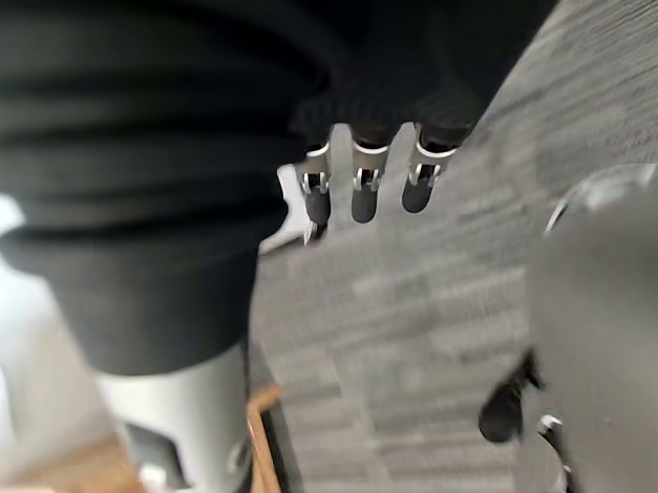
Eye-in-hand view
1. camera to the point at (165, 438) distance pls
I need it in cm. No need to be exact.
roughly 7 centimetres
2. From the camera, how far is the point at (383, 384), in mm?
roughly 682 millimetres
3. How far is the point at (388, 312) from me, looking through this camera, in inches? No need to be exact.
roughly 26 inches
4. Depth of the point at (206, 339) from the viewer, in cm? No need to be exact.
roughly 6 centimetres
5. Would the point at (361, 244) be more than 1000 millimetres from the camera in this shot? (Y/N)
N
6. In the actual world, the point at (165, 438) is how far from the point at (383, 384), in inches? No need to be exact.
roughly 27 inches
